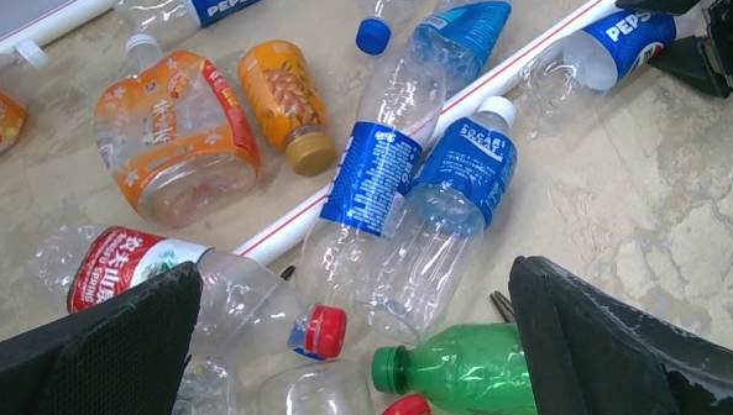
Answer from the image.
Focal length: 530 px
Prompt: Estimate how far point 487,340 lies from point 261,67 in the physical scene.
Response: 286 mm

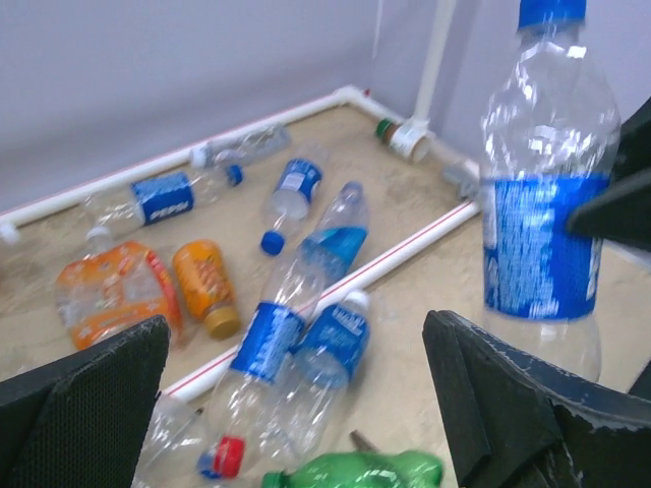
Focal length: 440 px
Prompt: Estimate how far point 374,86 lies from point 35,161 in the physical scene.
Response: 665 mm

